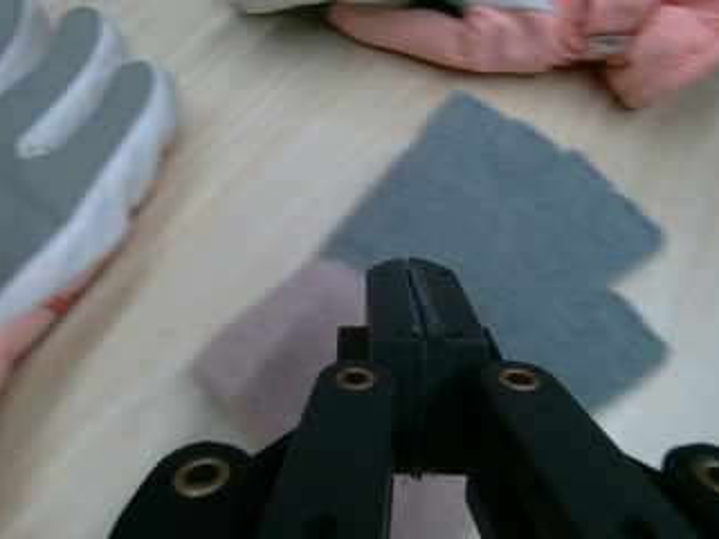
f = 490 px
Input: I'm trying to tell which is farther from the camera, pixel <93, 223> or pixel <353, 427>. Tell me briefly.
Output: It's pixel <93, 223>.
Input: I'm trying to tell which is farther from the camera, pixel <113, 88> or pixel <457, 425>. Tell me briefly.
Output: It's pixel <113, 88>.
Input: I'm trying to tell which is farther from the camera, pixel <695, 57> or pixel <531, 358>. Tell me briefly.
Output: It's pixel <695, 57>.
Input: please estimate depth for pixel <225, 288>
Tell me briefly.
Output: The depth is 6.2 inches.
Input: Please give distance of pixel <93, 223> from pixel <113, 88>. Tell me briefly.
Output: About 2.0 inches.
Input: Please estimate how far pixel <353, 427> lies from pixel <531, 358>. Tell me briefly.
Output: Close to 4.1 inches.
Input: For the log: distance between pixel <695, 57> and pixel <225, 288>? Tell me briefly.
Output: They're about 7.4 inches apart.
